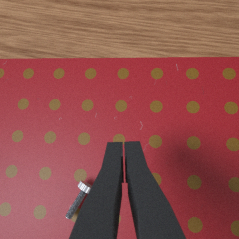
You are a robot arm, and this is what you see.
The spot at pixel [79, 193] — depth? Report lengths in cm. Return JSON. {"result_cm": 18.6}
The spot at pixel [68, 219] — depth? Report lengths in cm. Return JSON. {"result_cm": 19.1}
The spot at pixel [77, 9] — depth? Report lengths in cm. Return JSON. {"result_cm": 24.4}
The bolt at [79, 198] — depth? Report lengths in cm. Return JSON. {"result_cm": 18.5}
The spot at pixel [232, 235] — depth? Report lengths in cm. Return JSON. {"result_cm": 17.0}
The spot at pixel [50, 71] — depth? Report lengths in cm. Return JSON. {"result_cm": 22.9}
